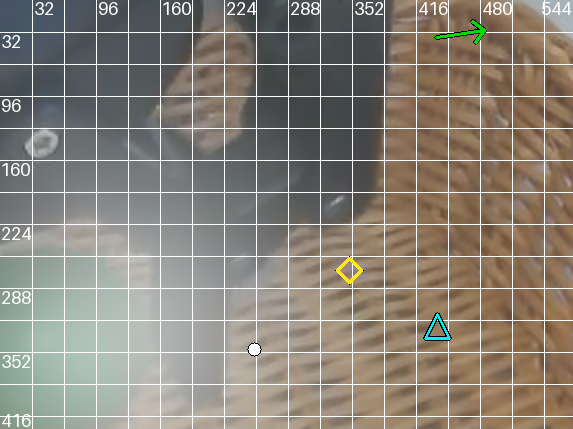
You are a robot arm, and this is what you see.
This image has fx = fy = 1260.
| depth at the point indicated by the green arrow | 336 millimeters |
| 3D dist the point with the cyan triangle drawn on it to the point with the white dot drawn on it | 46 millimeters |
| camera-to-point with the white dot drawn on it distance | 309 millimeters |
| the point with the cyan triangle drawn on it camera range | 319 millimeters |
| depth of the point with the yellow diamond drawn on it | 328 millimeters |
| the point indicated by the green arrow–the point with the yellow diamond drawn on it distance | 71 millimeters |
